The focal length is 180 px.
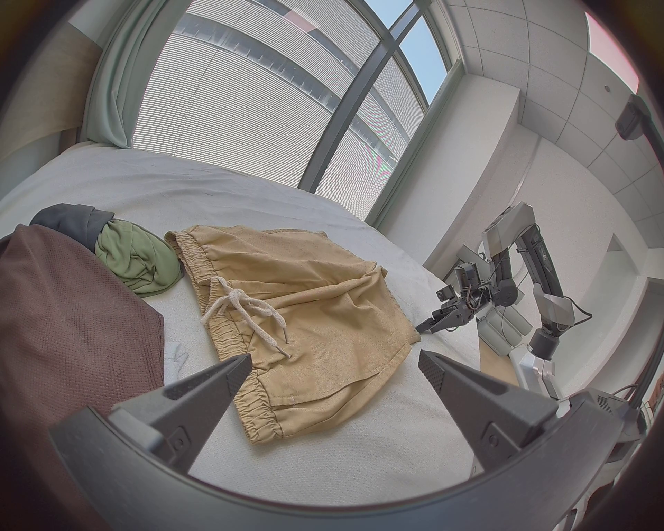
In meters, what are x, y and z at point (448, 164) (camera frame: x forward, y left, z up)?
(1.605, -1.298, 1.129)

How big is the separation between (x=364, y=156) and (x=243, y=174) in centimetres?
117.8

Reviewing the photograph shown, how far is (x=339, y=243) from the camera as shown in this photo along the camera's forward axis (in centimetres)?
63.9

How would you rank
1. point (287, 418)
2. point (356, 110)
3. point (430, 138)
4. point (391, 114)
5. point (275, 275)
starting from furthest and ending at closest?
point (430, 138) → point (391, 114) → point (356, 110) → point (275, 275) → point (287, 418)

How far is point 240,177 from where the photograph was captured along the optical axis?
805 millimetres

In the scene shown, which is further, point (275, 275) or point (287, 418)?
point (275, 275)

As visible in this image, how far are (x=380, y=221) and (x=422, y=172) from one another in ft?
2.512

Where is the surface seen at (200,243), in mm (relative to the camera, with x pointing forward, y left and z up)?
(227, 193, 33)

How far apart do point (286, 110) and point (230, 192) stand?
0.909 metres

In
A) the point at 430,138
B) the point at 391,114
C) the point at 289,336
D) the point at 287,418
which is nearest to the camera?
the point at 287,418

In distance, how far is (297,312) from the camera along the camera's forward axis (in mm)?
257

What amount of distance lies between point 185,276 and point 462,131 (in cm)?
257.3

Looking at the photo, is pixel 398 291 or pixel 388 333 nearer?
pixel 388 333

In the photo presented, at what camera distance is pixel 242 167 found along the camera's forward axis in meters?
1.060

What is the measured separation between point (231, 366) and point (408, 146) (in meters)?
2.357

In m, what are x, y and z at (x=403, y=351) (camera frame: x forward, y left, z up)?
(0.260, -0.115, -0.138)

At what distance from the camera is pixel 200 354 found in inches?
5.71

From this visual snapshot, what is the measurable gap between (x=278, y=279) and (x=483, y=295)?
1.488 feet

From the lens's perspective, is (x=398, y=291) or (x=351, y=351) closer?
(x=351, y=351)

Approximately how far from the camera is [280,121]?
3.268 ft

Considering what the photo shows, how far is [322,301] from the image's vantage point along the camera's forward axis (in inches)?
11.58

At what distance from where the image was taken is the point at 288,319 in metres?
0.239

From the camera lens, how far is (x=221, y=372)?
0.064 meters
